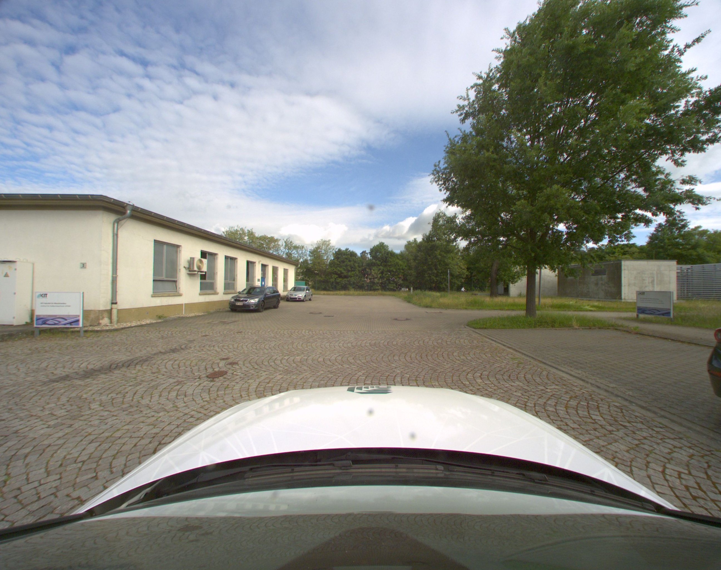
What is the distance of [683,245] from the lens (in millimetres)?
41120

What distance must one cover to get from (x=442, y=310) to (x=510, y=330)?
828cm

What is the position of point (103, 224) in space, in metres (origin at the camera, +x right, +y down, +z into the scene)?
(-8.84, -1.95, 9.08)

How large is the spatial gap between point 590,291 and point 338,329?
104 feet

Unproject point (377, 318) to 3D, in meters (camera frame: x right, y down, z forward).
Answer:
(0.57, 1.67, 13.06)

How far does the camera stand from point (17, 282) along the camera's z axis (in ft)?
28.4

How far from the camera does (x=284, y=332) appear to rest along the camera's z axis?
8.60 m

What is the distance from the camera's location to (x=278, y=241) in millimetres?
59301

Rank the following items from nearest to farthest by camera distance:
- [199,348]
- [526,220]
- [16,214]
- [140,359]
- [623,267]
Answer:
1. [140,359]
2. [199,348]
3. [526,220]
4. [16,214]
5. [623,267]

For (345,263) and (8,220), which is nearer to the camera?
(8,220)

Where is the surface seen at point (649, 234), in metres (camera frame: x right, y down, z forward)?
(47.26, -8.00, 44.95)

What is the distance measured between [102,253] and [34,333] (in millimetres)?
2812

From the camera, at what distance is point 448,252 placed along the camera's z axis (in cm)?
4251

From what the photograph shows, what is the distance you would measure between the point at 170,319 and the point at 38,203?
536cm

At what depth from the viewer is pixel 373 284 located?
59.9 meters

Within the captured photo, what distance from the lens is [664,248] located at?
42.0 meters

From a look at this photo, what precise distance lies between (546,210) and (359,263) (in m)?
53.3

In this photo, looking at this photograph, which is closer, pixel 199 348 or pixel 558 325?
pixel 199 348

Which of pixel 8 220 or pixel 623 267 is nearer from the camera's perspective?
pixel 8 220

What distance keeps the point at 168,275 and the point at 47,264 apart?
364 cm

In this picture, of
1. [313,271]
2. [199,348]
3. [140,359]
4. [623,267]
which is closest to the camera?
[140,359]

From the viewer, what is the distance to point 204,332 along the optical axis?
8.37 m

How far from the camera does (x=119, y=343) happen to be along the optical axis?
680 centimetres
